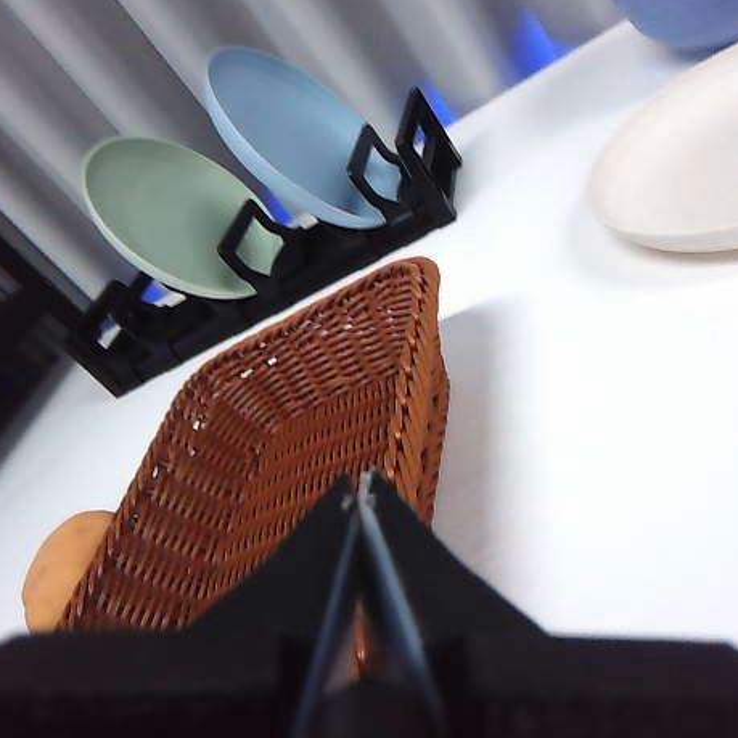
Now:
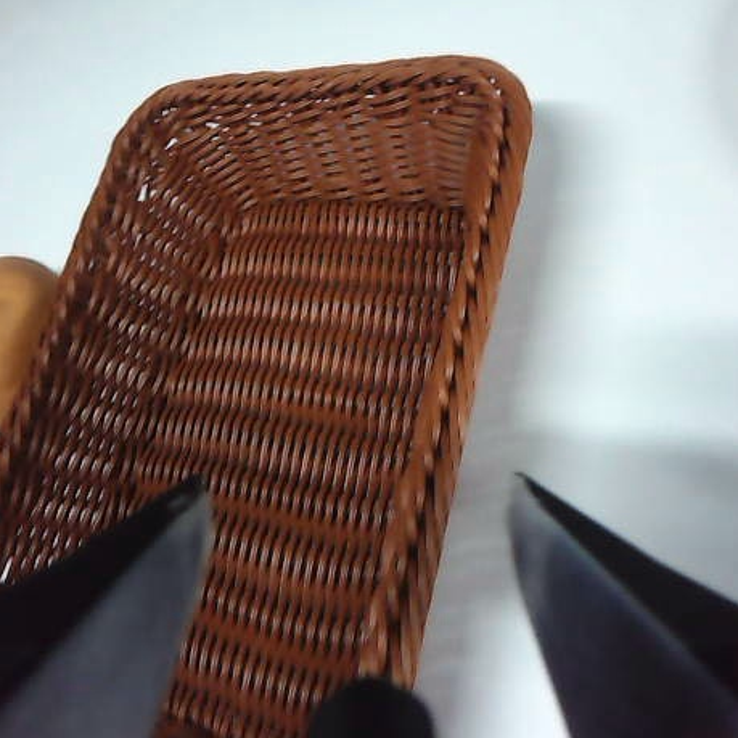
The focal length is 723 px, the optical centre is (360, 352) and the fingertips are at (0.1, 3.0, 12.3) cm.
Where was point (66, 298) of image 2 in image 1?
[136, 490]
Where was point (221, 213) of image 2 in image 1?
[255, 437]
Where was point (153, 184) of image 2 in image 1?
[203, 419]
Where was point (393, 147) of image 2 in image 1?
[364, 338]
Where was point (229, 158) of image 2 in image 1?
[256, 395]
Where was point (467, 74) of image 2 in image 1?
[395, 266]
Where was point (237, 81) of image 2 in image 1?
[256, 337]
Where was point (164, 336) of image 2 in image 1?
[213, 519]
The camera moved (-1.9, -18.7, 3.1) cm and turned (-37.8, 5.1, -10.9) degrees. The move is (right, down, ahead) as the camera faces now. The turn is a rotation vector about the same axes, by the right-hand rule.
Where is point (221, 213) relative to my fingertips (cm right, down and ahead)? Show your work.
Match in image 1: (255, 437)
Lens distortion: small
Corrected for the turn = (255, 437) rotated by (37.8, -5.1, 10.9) degrees = (198, -120)
Shift in y = -120 − 213 = -333 px
Pixels from centre = -120 − 352 = -472 px
Depth = (focal length × move down − pixels from centre × move ahead) / shift = (723 × (-18.7) − (-472) × 3.1) / (-333) = (-13520.1 − (-1463.2)) / (-333) = -12056.9 / (-333) = 36.2 cm
Right of the camera = (x − centre x) × depth / focal length = (221 − 360) × 36.2 / 723 = -7.0 cm
Down from the camera = (y − centre y) × depth / focal length = (213 − 352) × 36.2 / 723 = -7.0 cm
From the fingertips = (right, down, depth) − fingertips = (-7.0, -7.0, 36.2) − (0.1, 3.0, 12.3) = (-7.1, -10.0, 23.9) cm
If I closed now, would that point be between the fingertips? no
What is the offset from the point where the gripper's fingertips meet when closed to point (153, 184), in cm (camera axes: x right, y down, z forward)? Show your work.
Match in image 1: (203, 419)
Lens distortion: small
Corrected for the turn = (203, 419) rotated by (37.8, -5.1, 10.9) degrees = (135, -162)
Shift in y = -162 − 184 = -346 px
Pixels from centre = -162 − 352 = -514 px
Depth = (focal length × move down − pixels from centre × move ahead) / shift = (723 × (-18.7) − (-514) × 3.1) / (-346) = (-13520.1 − (-1593.4)) / (-346) = -11926.7 / (-346) = 34.5 cm
Right of the camera = (x − centre x) × depth / focal length = (153 − 360) × 34.5 / 723 = -9.9 cm
Down from the camera = (y − centre y) × depth / focal length = (184 − 352) × 34.5 / 723 = -8.0 cm
From the fingertips = (right, down, depth) − fingertips = (-9.9, -8.0, 34.5) − (0.1, 3.0, 12.3) = (-10.0, -11.0, 22.2) cm
If I closed now, would that point be between the fingertips? no
